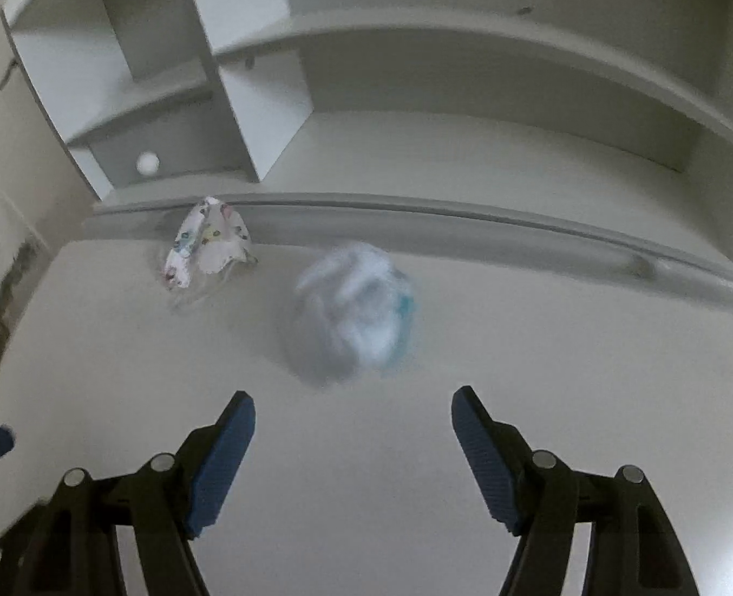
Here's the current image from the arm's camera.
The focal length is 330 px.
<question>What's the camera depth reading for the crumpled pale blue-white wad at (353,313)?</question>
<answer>About 146 mm</answer>
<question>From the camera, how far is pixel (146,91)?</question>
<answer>About 228 mm</answer>
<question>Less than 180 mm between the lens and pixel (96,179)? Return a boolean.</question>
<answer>False</answer>
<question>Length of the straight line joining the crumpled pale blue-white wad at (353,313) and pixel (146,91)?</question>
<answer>About 311 mm</answer>
